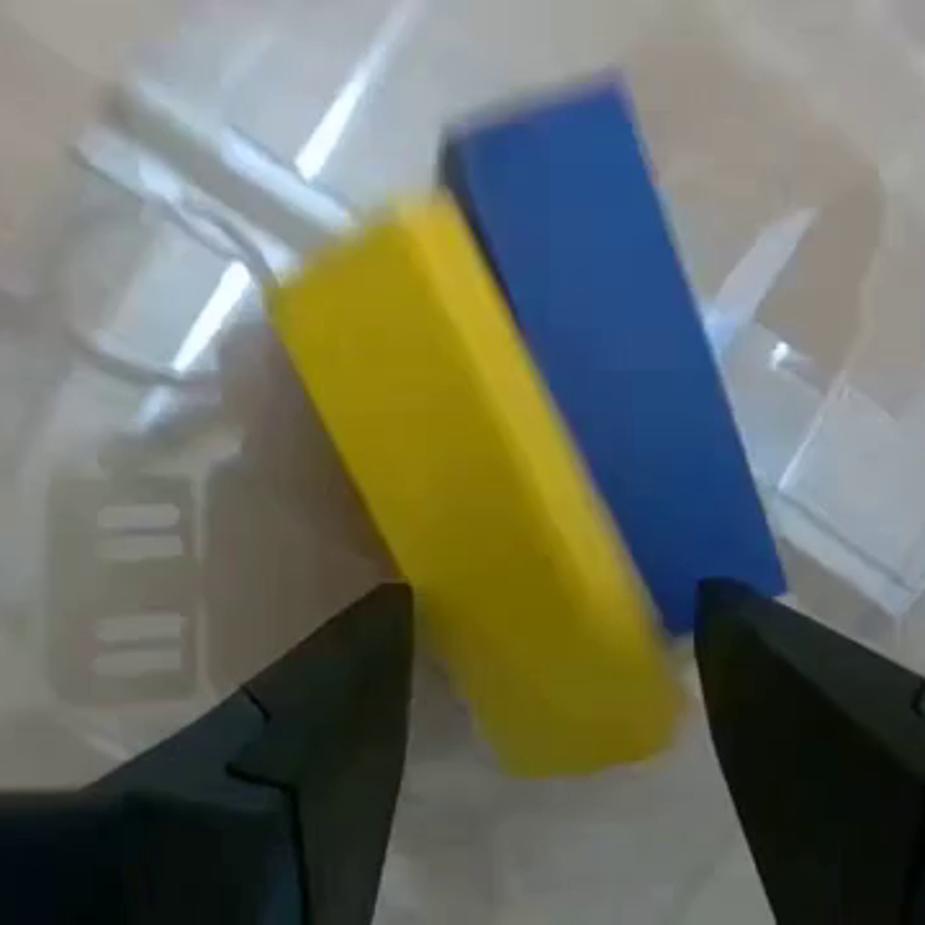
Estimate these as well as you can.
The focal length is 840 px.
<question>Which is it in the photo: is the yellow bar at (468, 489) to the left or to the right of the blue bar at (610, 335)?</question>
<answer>left</answer>
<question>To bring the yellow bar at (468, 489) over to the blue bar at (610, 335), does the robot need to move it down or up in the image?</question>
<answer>up</answer>
